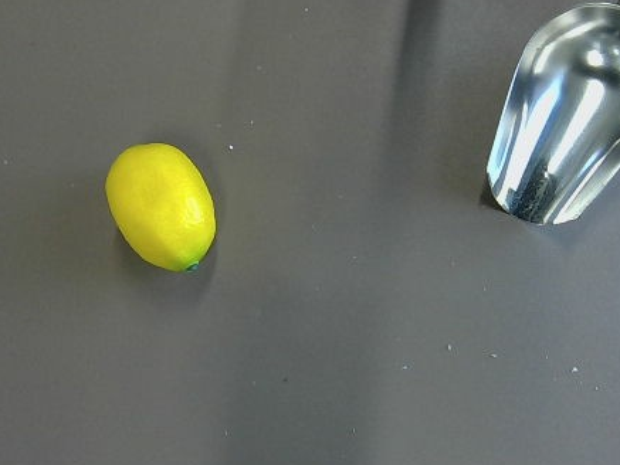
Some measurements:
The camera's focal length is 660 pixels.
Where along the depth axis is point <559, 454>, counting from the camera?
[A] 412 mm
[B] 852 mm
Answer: A
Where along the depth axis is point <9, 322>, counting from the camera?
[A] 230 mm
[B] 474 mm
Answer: B
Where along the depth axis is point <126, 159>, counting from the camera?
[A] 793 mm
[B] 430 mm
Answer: B
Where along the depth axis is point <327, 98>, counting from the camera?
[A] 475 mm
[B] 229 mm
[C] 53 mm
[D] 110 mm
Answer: A
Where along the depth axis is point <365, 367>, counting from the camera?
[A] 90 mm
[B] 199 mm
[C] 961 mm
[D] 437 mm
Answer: D
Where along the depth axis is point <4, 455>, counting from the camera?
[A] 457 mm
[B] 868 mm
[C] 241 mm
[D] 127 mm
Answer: A
